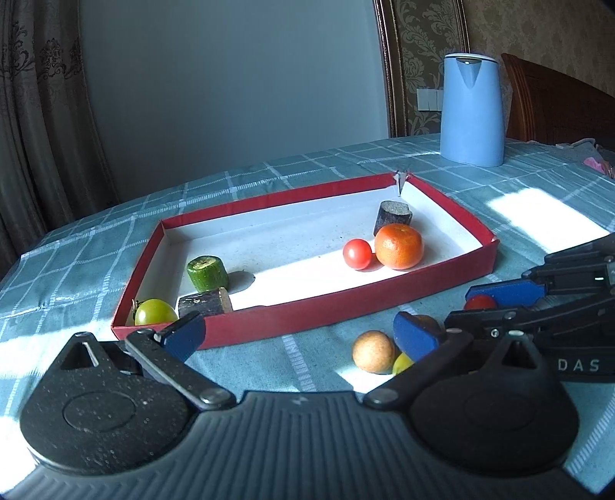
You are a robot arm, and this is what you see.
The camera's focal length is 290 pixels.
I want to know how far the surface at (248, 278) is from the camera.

Around 26 cm.

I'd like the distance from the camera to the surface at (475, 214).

Somewhere near 30 cm.

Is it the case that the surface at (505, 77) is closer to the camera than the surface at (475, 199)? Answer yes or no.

no

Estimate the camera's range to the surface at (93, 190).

About 99 cm.

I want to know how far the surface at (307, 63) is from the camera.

About 95 cm from the camera.

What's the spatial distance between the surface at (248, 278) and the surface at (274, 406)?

I'd say 21 cm.

